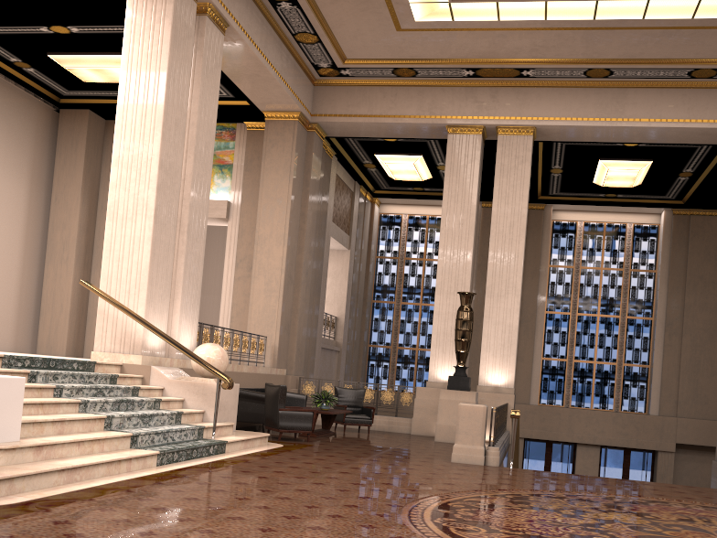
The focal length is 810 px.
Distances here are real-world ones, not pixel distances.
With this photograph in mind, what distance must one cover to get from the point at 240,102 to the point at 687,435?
1409 centimetres

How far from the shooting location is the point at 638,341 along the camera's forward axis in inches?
884

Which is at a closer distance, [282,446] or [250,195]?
[282,446]

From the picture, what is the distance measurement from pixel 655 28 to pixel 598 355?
10.9 m

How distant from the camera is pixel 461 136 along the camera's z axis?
55.3 ft

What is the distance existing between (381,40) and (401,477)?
31.1 ft

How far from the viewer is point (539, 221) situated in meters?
22.9

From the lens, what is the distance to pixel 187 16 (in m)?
11.7

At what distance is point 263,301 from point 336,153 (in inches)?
192

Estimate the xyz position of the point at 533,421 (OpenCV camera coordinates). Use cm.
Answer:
(481, 417, 2178)

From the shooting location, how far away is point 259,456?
9.51 metres

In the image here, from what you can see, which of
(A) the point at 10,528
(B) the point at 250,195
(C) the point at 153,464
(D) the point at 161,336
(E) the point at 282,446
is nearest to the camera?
(A) the point at 10,528

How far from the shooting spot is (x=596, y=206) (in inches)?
892

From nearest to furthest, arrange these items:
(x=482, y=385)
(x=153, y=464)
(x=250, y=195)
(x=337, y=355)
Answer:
(x=153, y=464)
(x=482, y=385)
(x=250, y=195)
(x=337, y=355)

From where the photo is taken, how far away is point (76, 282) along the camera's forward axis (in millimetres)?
17620

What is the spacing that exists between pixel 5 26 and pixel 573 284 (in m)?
15.7

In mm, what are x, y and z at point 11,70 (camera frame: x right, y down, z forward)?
(-6814, -3857, 16381)

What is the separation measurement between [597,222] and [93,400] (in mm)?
17930

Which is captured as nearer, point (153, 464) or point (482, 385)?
point (153, 464)

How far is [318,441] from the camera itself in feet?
40.5

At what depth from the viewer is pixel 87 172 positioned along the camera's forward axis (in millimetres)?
17967

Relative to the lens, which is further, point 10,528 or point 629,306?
point 629,306

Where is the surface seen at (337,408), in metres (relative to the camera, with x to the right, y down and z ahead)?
(-0.41, 2.67, 15.26)
